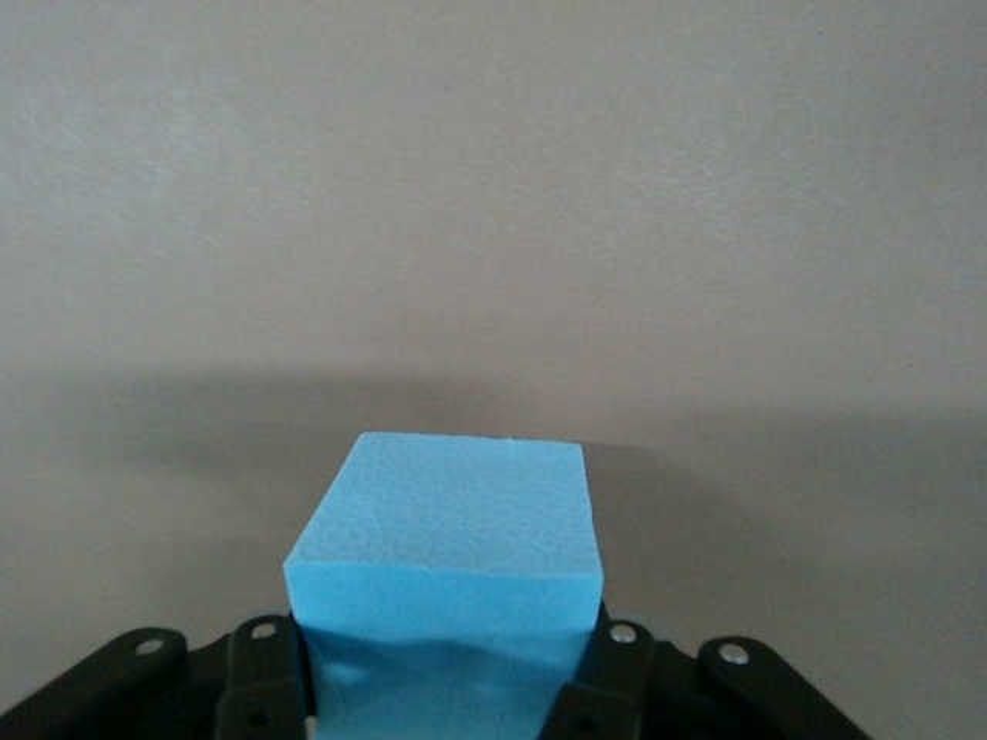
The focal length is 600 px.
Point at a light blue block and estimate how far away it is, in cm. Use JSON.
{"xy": [443, 571], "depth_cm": 10.5}
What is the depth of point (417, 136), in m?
0.173
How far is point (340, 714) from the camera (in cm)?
11.6
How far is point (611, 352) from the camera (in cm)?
17.9
